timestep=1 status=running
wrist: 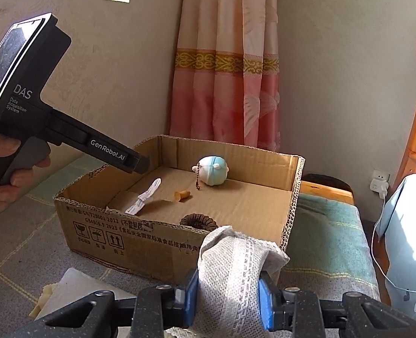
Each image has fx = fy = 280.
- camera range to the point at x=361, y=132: 1102 mm
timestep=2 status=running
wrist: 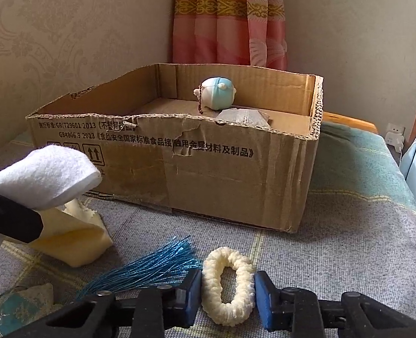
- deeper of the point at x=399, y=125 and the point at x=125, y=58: The point at x=399, y=125
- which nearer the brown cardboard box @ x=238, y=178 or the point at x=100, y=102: The brown cardboard box @ x=238, y=178
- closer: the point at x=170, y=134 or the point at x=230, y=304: The point at x=230, y=304
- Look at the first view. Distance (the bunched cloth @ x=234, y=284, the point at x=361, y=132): 1202 mm
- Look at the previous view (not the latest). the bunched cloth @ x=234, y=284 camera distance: 125 mm
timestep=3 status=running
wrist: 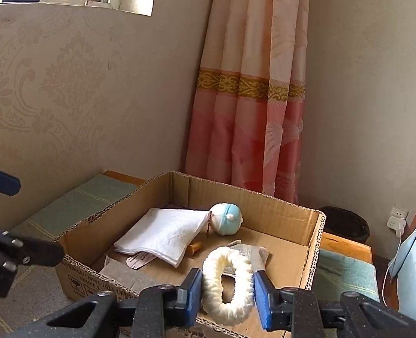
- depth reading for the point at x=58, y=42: 396 mm
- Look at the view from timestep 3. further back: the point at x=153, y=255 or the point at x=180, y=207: The point at x=180, y=207
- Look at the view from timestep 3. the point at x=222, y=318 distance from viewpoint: 126 mm
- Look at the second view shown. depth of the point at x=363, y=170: 269 mm
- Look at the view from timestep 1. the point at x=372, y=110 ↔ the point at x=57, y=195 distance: 1200 mm
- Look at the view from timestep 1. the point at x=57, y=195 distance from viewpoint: 283 mm
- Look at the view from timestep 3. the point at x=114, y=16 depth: 488 mm
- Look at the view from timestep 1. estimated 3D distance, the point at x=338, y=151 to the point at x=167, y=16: 904 mm
